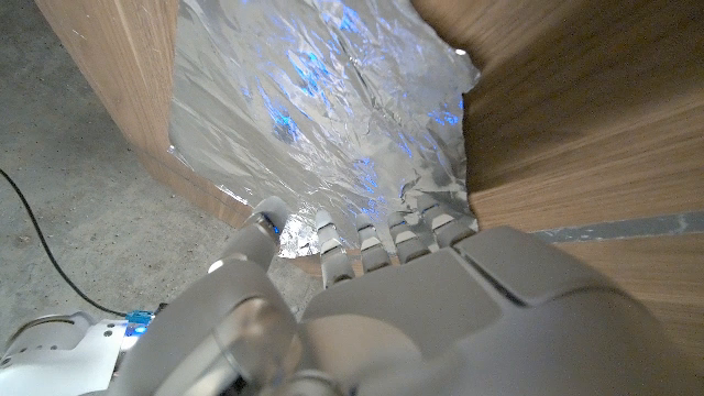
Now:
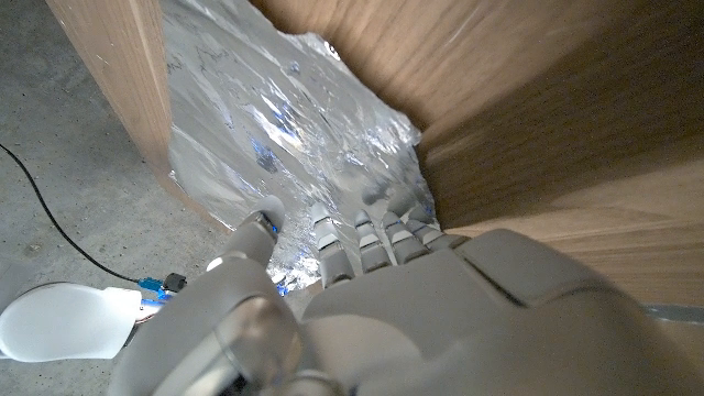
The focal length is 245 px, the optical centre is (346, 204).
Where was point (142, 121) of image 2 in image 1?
[123, 95]
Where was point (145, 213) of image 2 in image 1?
[135, 201]
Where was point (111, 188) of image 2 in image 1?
[98, 177]
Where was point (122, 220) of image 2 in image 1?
[112, 208]
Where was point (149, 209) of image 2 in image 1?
[138, 197]
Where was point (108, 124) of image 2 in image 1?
[88, 113]
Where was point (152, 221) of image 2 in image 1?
[142, 208]
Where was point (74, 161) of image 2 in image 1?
[56, 151]
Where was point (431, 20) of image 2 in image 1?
out of view
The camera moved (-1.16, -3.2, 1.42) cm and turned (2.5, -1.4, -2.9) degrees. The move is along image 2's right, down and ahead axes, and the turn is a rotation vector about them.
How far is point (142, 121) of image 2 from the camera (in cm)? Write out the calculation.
Match in image 1: (123, 95)
Lens distortion: small, but non-square pixels can throw off triangulation
Depth by eye ≈ 31.8 cm
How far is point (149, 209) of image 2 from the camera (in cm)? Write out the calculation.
Match in image 1: (138, 197)
Lens distortion: small
With the camera's turn undone = (138, 197) rotated by (-2.5, 1.4, 2.9) degrees = (149, 198)
Shift in y = 198 − 209 = -11 px
Pixels from centre = 198 − 204 = -6 px
Depth = (focal length × move down − pixels from centre × move ahead) / shift = (245 × (-3.2) − (-6) × 1.42) / (-11) = (-784 − (-8.52)) / (-11) = -775.48 / (-11) = 70.5 cm
